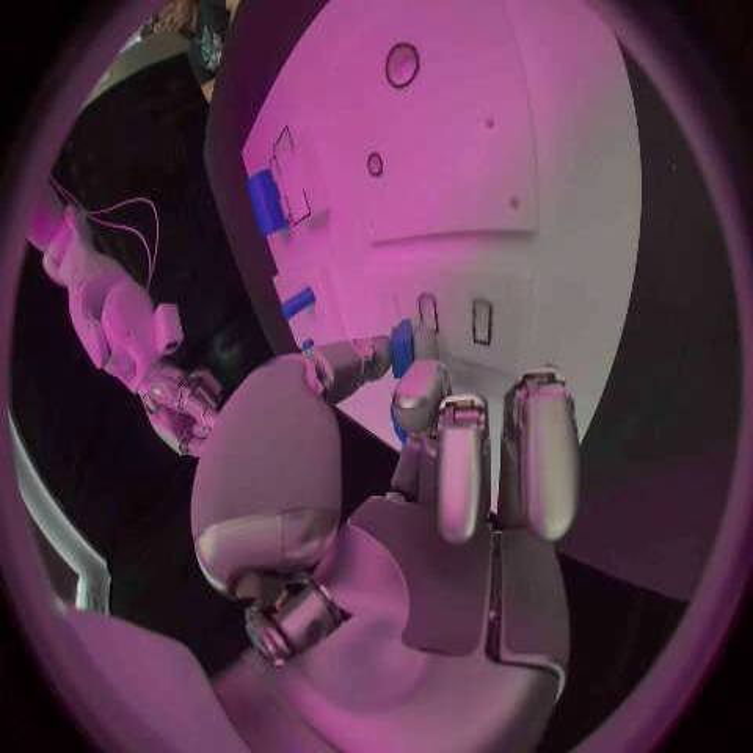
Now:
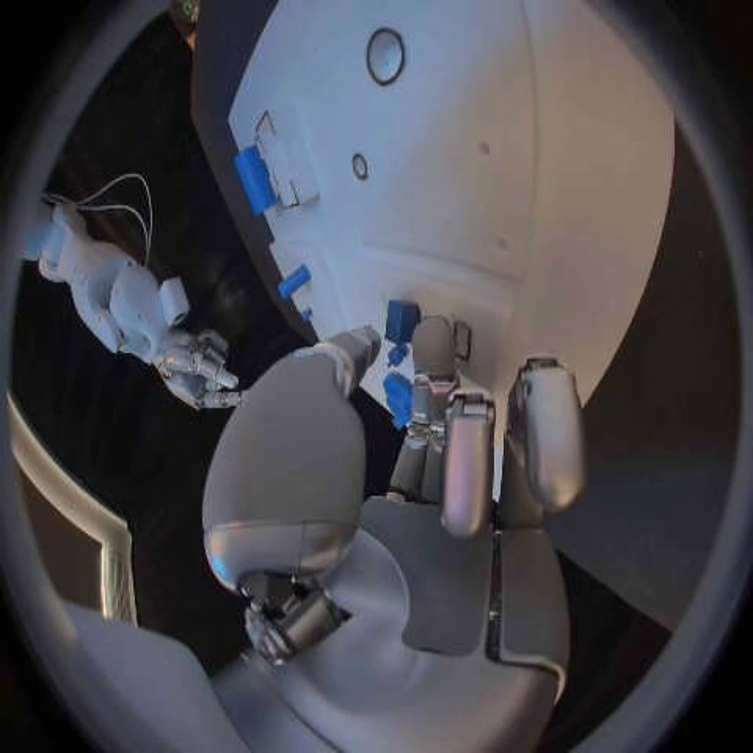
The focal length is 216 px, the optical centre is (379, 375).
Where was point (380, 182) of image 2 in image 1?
[394, 176]
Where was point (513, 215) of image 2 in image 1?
[520, 173]
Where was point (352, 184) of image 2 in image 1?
[365, 184]
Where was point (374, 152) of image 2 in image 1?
[388, 149]
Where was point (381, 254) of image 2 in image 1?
[393, 252]
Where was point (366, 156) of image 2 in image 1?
[381, 153]
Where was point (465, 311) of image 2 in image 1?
[483, 284]
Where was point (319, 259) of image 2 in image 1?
[325, 278]
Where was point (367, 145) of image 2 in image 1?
[383, 143]
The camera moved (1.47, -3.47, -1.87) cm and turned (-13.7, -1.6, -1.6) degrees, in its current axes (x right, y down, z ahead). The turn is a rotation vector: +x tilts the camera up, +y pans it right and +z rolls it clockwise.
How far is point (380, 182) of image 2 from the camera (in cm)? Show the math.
Match in image 1: (394, 176)
Lens distortion: too large to triangulate
Depth by eye ≈ 10.2 cm
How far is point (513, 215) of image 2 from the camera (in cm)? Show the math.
Match in image 1: (520, 173)
Lens distortion: too large to triangulate
Depth by eye ≈ 6.6 cm
